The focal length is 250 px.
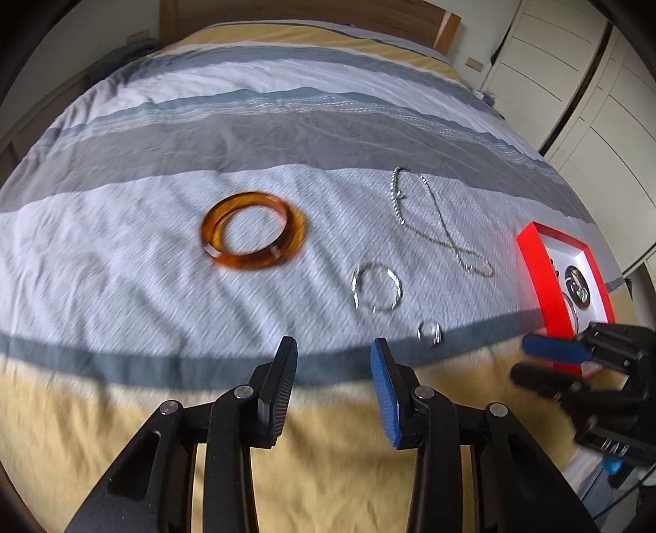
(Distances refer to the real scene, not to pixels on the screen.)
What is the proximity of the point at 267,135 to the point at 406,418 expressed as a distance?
1.023 ft

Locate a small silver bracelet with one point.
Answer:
[376,285]

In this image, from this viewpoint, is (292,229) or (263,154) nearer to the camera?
(292,229)

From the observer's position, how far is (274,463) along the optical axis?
0.112 meters

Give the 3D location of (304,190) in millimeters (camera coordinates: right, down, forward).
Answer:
(-26, -80, 217)

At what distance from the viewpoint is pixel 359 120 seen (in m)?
0.318

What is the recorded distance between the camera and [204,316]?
0.488 feet

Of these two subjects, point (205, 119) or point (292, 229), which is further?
point (205, 119)

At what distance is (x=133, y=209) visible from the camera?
6.89 inches

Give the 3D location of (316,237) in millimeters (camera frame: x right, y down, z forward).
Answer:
(-13, -32, 194)

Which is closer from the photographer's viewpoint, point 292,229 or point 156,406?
point 156,406

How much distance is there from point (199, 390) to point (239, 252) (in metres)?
0.101

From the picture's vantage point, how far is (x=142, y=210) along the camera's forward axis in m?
0.176

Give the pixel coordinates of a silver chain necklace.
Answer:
(440, 223)

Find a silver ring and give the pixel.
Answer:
(429, 330)

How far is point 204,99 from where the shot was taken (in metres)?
0.313

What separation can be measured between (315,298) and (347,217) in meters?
0.080

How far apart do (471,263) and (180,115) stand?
44.4 centimetres

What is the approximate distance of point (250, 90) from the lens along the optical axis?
345mm

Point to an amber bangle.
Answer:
(253, 231)

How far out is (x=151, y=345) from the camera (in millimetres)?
129

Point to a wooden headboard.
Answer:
[410,20]
